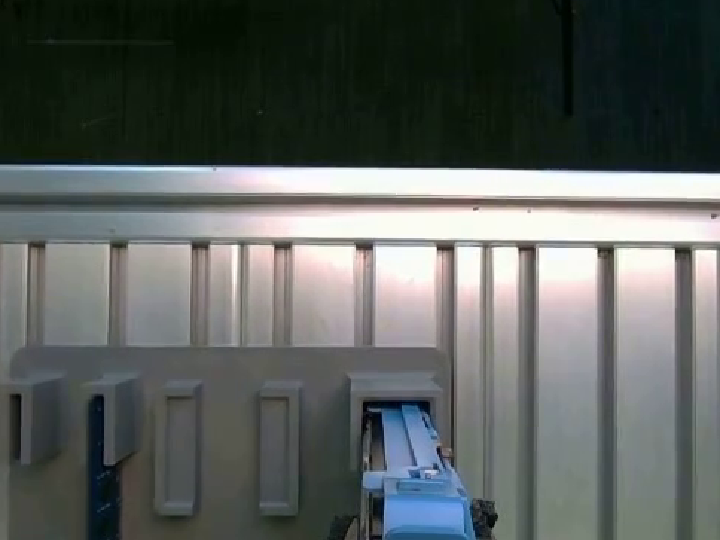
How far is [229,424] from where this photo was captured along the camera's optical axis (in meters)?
0.271

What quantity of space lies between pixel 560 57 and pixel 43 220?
1062mm

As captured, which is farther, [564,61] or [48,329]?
[564,61]

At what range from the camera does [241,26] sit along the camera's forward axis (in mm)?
1115

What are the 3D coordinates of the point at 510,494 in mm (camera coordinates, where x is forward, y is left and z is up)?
(282, -74, -110)

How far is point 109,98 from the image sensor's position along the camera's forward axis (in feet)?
3.630

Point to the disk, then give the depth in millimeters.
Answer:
(408,448), 184 millimeters

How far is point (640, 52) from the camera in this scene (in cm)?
113.6

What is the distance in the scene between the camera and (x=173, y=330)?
28.4 centimetres

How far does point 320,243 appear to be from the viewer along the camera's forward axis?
0.289 meters

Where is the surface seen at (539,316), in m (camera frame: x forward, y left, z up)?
(0.287, -0.088, -0.023)

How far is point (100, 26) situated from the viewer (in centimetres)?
111.3

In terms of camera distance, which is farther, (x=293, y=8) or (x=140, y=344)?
(x=293, y=8)

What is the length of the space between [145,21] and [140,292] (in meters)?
0.996

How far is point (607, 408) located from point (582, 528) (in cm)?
6.1

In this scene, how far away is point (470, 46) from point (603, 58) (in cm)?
26.0

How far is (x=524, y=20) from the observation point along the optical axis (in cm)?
112.6

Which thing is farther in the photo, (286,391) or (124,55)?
(124,55)
